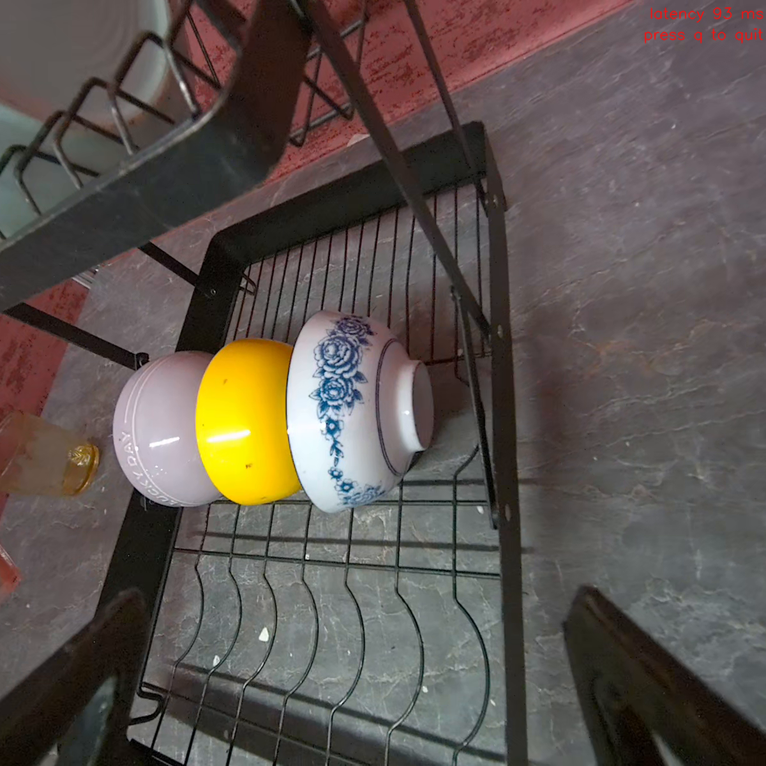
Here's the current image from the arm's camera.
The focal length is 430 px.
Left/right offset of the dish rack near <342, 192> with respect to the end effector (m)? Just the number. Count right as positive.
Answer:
-0.002
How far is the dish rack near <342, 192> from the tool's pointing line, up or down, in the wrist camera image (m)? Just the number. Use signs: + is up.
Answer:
0.050
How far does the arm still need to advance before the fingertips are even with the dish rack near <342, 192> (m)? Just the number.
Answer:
0.336
